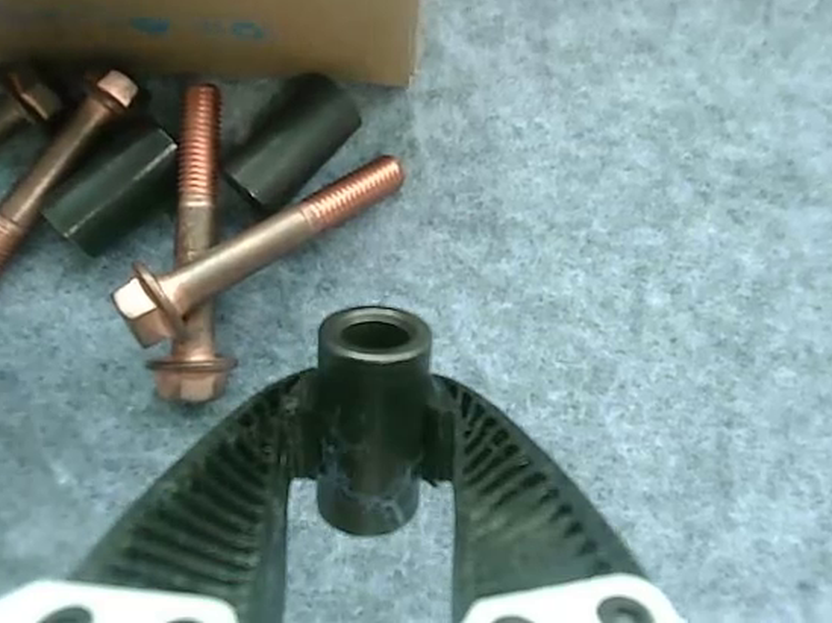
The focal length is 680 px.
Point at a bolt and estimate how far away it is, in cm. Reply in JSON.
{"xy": [152, 303], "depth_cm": 14.2}
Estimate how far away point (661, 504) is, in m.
0.163
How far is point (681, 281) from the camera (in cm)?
17.4
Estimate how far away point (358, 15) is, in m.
0.161
